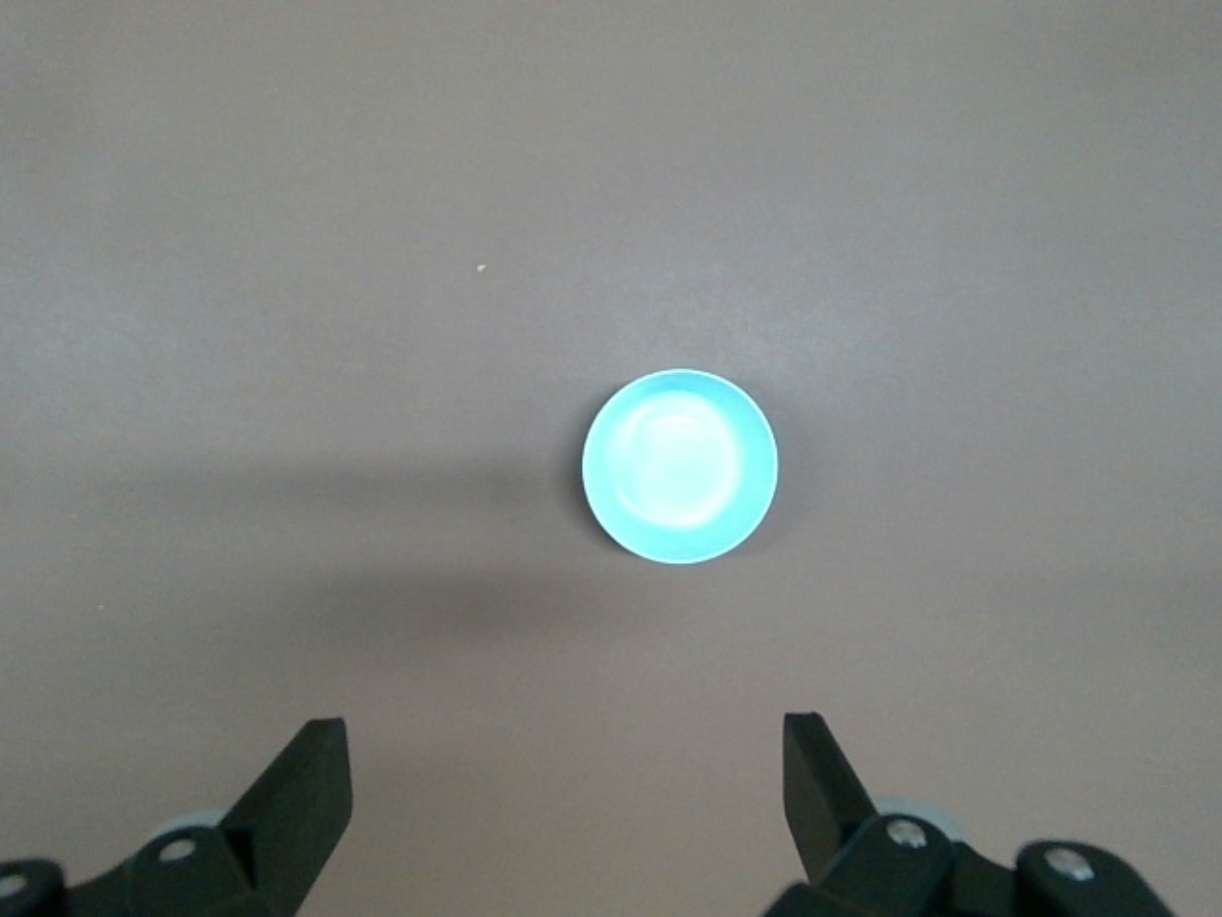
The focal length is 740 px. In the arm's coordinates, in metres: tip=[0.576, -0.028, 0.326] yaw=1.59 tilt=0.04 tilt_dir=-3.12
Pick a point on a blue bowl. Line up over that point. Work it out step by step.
Blue bowl: at (680, 447)
Spot straight below the gripper: (595, 516)
Error right in the picture: about 0.057 m
Error up in the picture: about 0.045 m
Picture right, in the arm's axes = (cos(yaw), sin(yaw)) = (cos(1.59), sin(1.59)) = (-0.019, 1.000)
Picture up, in the arm's axes = (-sin(yaw), cos(yaw)) = (-1.000, -0.019)
Move = error right * picture right + error up * picture up = 0.057 * (-0.019, 1.000) + 0.045 * (-1.000, -0.019) = (-0.046, 0.056) m
Goal = tip + move = (0.576, -0.028) + (-0.046, 0.056) = (0.530, 0.028) m
Length of the move = sqrt((-0.046)^2 + 0.056^2) = 0.072 m
Lined up before moving (within 0.02 m)? 0.072 >= 0.02, so no
